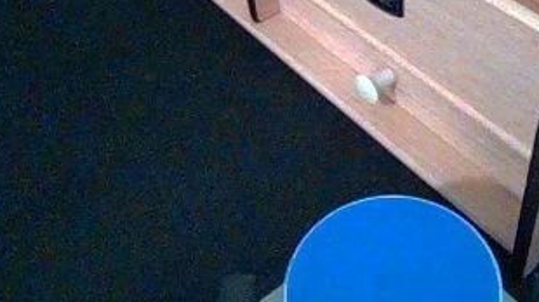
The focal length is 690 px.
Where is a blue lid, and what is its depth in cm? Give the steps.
Position in the image: (392, 280)
Opposite edges: (286, 295), (501, 295)
Size in the image = 501 - 286 = 215 px
True size ~ 5.2 cm
Distance from the camera = focal length * true size / size in the image = 690 * 5.2 / 215 = 16.7 cm
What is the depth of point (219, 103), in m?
0.294
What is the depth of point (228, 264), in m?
0.239
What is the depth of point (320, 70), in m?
0.294
